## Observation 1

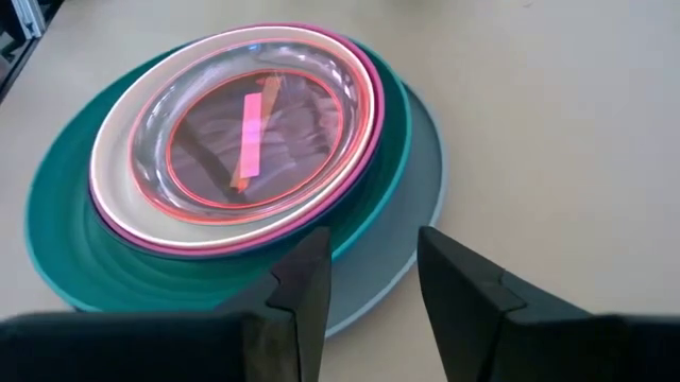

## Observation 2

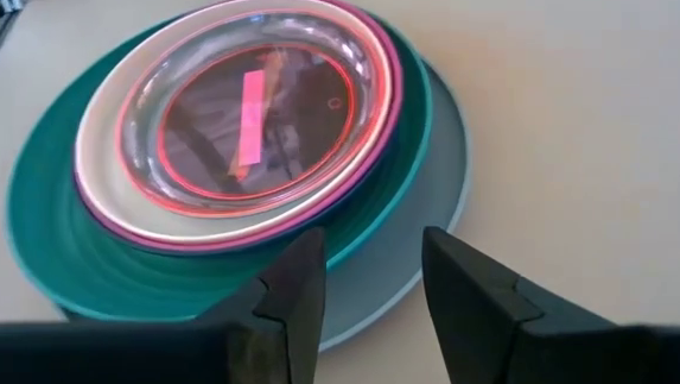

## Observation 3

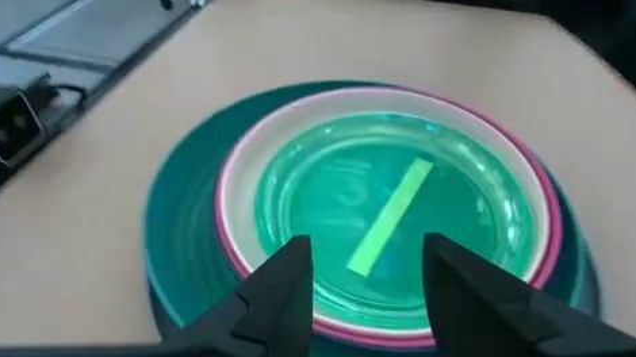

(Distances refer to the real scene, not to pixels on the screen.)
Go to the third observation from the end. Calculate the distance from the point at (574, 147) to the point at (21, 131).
The distance is about 46.9 cm.
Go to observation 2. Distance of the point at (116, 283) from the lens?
The point at (116, 283) sits about 18.3 cm away.
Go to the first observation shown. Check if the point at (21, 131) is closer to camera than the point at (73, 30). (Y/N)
Y
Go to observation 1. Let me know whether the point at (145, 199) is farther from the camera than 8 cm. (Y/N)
Y
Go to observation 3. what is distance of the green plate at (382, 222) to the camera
That's 25.1 cm.
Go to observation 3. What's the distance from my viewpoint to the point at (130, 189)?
Roughly 30.5 cm.
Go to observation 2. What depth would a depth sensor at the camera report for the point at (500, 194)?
It's about 21.2 cm away.
